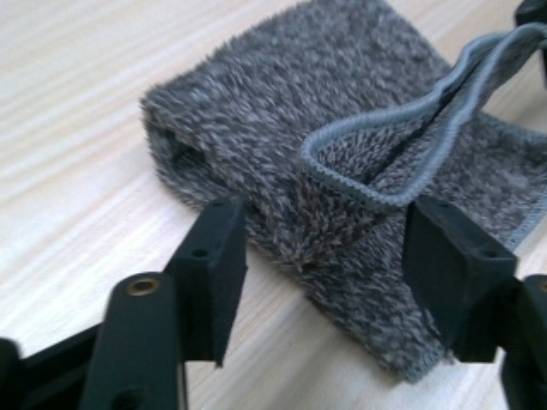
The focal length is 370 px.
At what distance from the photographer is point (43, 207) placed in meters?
0.153

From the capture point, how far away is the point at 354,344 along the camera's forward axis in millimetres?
128

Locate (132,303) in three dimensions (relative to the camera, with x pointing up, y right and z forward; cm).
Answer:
(-1.7, -2.4, 6.4)

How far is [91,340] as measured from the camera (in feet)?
0.221

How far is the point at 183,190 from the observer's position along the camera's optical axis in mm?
152

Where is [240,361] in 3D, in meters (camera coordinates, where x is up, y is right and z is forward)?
(-0.053, -0.011, 0.125)

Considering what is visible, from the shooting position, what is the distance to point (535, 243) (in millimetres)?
152

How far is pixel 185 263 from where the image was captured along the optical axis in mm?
71

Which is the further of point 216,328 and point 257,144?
point 257,144

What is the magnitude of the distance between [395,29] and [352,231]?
0.112 metres

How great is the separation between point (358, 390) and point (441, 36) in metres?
0.213

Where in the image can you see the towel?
(317, 128)

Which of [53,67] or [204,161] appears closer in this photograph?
[204,161]

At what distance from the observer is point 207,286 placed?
0.234 ft

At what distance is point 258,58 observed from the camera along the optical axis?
148 millimetres

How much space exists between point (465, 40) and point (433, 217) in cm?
19.6

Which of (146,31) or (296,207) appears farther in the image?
(146,31)

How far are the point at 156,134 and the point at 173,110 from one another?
15mm
